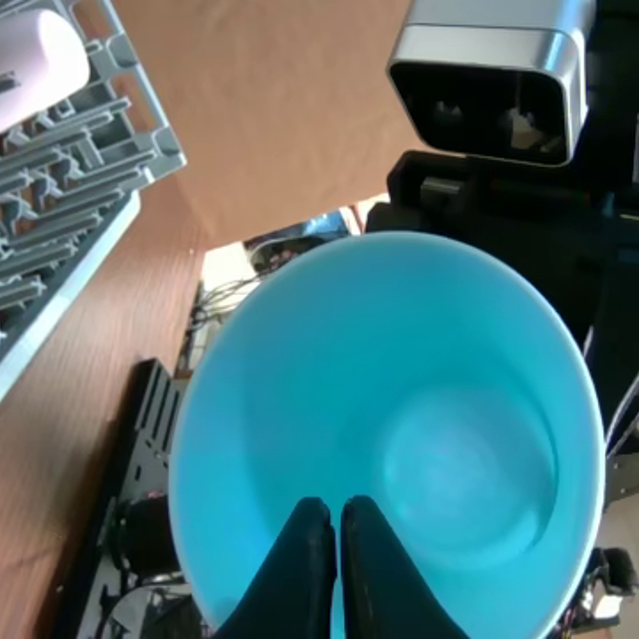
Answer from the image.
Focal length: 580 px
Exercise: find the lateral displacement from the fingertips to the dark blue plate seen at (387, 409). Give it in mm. right: 12 millimeters
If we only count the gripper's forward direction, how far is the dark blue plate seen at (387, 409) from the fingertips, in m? 0.038 meters
